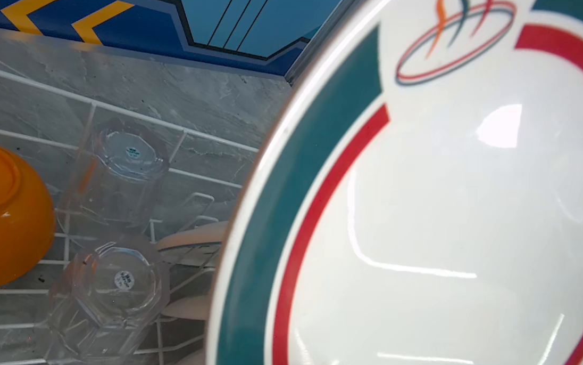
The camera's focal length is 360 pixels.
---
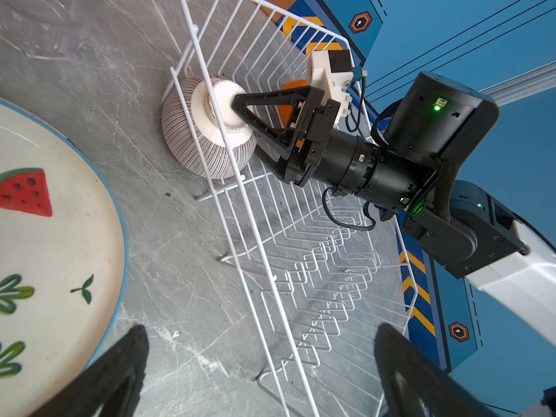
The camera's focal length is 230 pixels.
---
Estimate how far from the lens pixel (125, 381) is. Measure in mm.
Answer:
77 millimetres
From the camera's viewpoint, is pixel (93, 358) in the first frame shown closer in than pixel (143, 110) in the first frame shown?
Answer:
yes
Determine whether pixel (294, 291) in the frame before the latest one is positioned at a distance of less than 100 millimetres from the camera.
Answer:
yes
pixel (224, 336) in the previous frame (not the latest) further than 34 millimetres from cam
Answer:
yes
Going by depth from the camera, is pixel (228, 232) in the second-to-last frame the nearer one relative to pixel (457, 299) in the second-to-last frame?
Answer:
yes
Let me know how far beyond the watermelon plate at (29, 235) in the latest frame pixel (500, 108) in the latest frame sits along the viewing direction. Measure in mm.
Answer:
562 millimetres
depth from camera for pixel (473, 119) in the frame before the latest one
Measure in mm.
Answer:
101 millimetres
